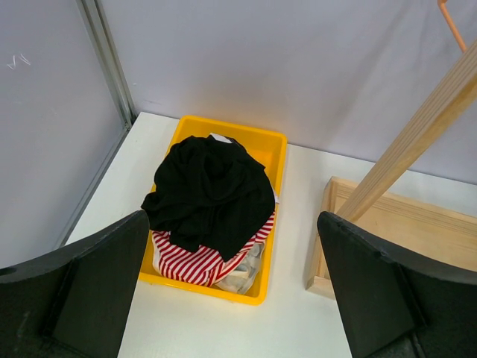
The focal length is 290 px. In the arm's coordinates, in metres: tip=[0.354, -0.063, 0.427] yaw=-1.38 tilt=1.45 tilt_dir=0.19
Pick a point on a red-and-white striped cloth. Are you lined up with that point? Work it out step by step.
Red-and-white striped cloth: pixel (203, 268)
Spot straight below the gripper: (217, 325)
Gap right in the picture ≈ -0.028 m
Gap up in the picture ≈ 0.070 m
Picture right, in the arm's axes = (cos(yaw), sin(yaw)) = (cos(-1.38), sin(-1.38)) = (0.190, -0.982)
Picture up, in the arm's axes = (-sin(yaw), cos(yaw)) = (0.982, 0.190)
Move = gap right × picture right + gap up × picture up = -0.028 × (0.190, -0.982) + 0.070 × (0.982, 0.190) = (0.063, 0.041) m
New position = tip + move = (0.354, -0.063) + (0.063, 0.041) = (0.417, -0.022) m
Distance to move = √(0.063² + 0.041²) = 0.075 m
Lined up (within 0.02 m)? 0.075 ≥ 0.02, so no
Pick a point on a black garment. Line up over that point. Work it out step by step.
Black garment: pixel (212, 199)
Spot straight below the gripper: (217, 325)
Gap right in the picture ≈ -0.019 m
Gap up in the picture ≈ 0.148 m
Picture right, in the arm's axes = (cos(yaw), sin(yaw)) = (cos(-1.38), sin(-1.38)) = (0.190, -0.982)
Picture up, in the arm's axes = (-sin(yaw), cos(yaw)) = (0.982, 0.190)
Move = gap right × picture right + gap up × picture up = -0.019 × (0.190, -0.982) + 0.148 × (0.982, 0.190) = (0.142, 0.047) m
New position = tip + move = (0.354, -0.063) + (0.142, 0.047) = (0.496, -0.016) m
Distance to move = √(0.142² + 0.047²) = 0.150 m
Lined up to begin with (within 0.02 m)? 0.150 ≥ 0.02, so no
